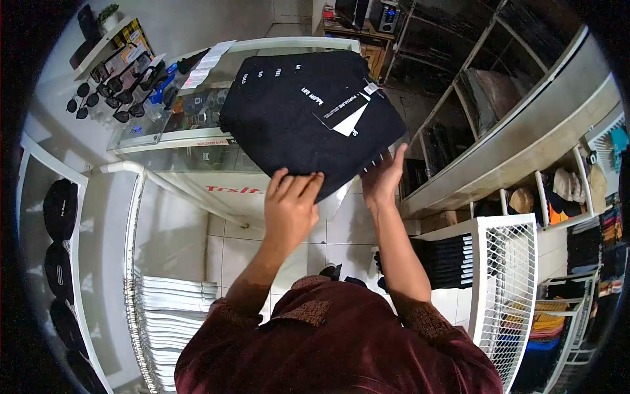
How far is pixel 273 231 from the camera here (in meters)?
0.32

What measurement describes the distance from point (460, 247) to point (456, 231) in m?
0.12

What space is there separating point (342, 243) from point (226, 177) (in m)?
0.97

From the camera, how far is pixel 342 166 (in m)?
0.37

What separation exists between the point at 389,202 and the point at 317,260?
114.5 centimetres

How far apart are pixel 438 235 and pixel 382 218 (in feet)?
1.39

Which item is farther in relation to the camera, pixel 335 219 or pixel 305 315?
pixel 335 219

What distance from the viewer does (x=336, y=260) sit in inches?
56.22

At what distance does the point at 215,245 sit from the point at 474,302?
5.161ft

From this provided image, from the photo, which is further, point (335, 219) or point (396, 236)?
point (335, 219)

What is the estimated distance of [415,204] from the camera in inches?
51.44

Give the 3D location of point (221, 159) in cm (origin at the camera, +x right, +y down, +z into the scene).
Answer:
(-37.1, -12.7, 63.6)

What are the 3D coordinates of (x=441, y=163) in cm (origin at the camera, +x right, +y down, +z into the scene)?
(66.7, -18.6, 103.3)

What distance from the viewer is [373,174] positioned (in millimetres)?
408

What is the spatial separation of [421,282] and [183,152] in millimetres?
828

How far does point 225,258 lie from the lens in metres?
1.32

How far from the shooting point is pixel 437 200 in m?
1.08

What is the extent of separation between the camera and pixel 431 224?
1.38m

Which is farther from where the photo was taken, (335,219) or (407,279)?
(335,219)

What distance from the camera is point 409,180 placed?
58.89 inches

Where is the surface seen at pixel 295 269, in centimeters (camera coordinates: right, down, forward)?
(-22.1, 52.5, 136.3)

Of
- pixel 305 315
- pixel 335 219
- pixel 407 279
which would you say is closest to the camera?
pixel 305 315

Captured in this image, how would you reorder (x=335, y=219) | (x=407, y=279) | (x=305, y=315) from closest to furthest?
1. (x=305, y=315)
2. (x=407, y=279)
3. (x=335, y=219)
